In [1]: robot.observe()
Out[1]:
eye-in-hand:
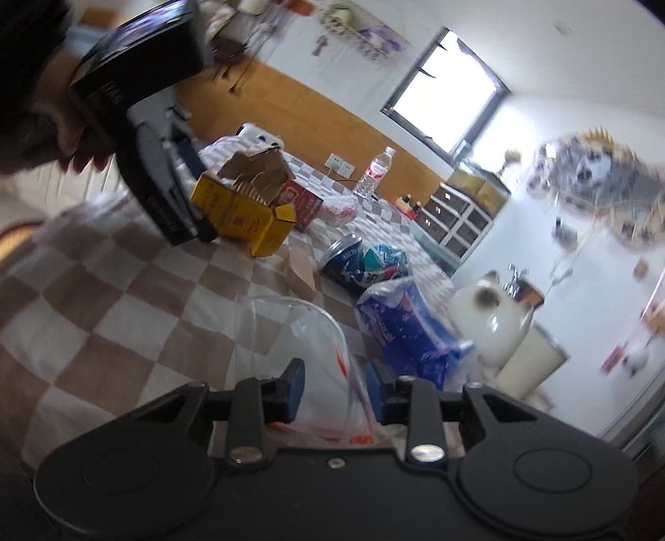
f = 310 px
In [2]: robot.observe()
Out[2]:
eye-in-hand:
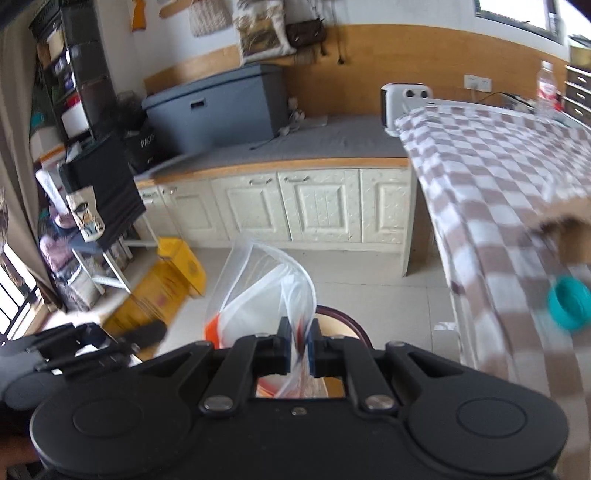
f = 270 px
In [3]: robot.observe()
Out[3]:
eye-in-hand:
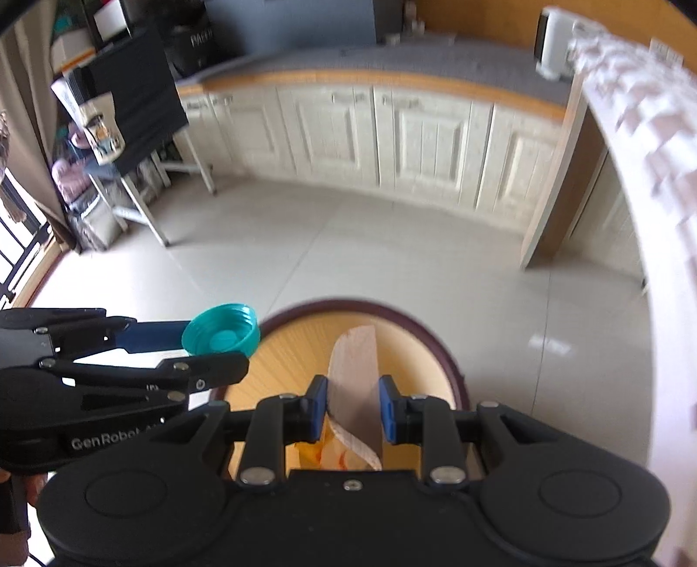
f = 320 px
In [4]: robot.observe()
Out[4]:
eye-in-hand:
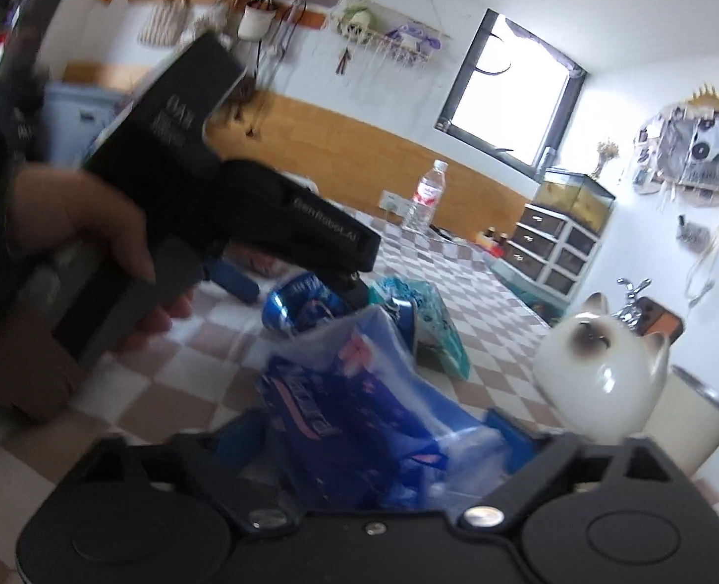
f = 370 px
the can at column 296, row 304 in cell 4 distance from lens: 0.2 metres
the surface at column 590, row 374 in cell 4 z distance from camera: 0.3 metres
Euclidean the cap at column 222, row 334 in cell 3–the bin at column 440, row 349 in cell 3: 0.2 metres
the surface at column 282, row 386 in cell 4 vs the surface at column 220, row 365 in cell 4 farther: the surface at column 220, row 365 in cell 4
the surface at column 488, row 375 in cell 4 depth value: 0.3 metres
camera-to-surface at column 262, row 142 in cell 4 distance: 1.6 metres
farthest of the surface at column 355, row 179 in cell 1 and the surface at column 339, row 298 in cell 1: the surface at column 355, row 179 in cell 1
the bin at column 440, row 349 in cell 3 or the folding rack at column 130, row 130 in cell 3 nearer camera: the bin
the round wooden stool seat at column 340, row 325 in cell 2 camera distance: 0.5 metres
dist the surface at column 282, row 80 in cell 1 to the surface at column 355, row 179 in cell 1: 0.7 metres
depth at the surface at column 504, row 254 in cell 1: 1.3 metres
